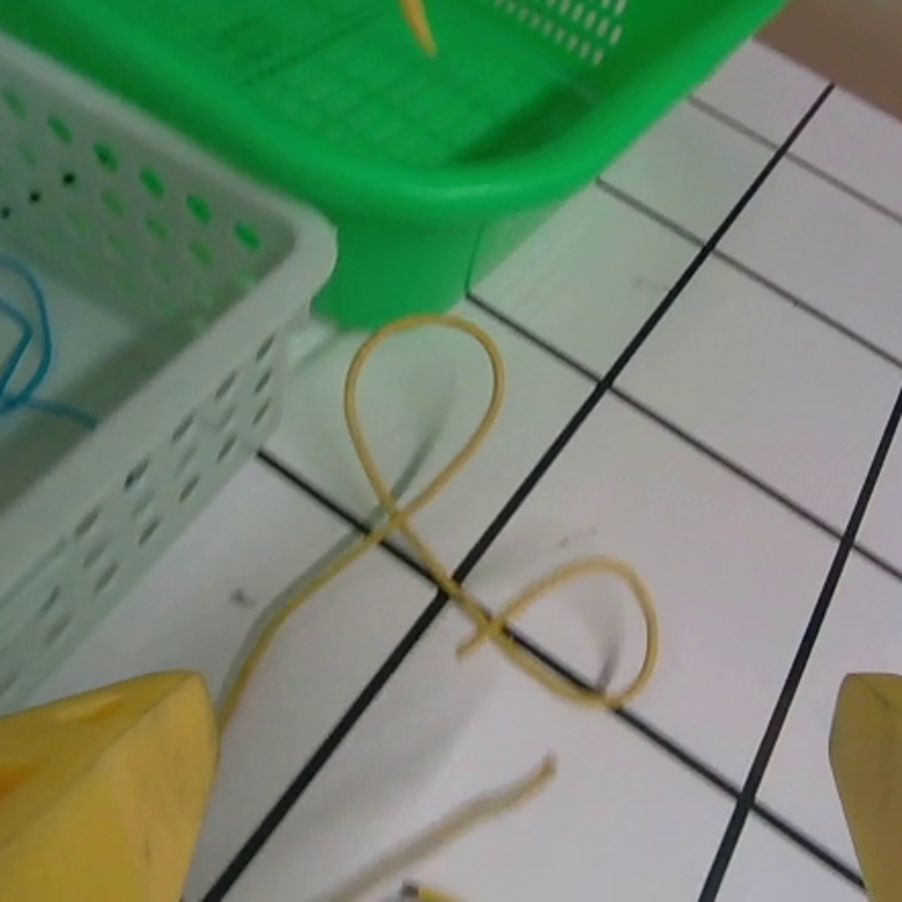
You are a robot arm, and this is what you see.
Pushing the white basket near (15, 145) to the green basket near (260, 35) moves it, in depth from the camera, farther
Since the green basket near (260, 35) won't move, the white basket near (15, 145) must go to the right in the image to meet it.
